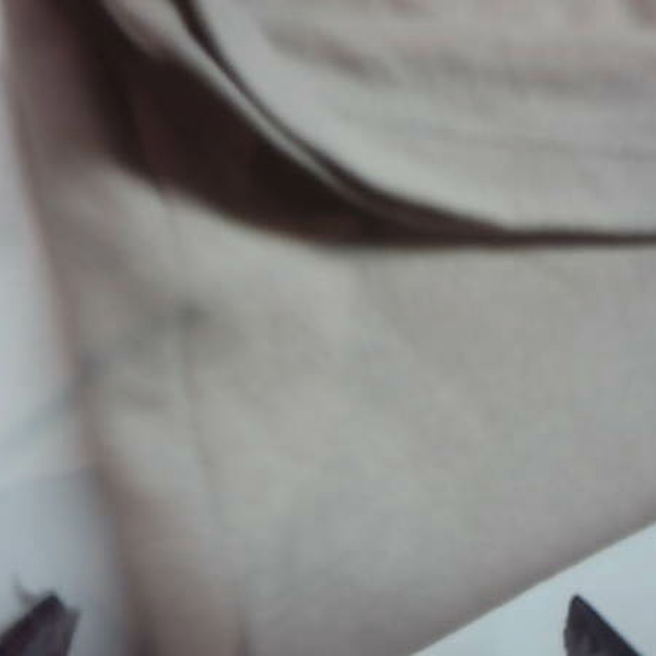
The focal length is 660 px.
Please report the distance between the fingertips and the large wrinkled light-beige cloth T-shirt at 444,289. Around 2.8 in to the large wrinkled light-beige cloth T-shirt at 444,289.
